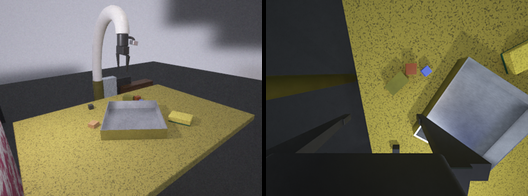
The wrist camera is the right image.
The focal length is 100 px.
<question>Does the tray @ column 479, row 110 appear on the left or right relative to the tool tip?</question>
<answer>right</answer>
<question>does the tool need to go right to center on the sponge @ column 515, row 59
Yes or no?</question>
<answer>yes</answer>
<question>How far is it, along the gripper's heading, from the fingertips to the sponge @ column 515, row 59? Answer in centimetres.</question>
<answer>15.3 cm</answer>
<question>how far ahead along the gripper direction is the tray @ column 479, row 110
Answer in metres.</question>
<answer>0.186 m</answer>
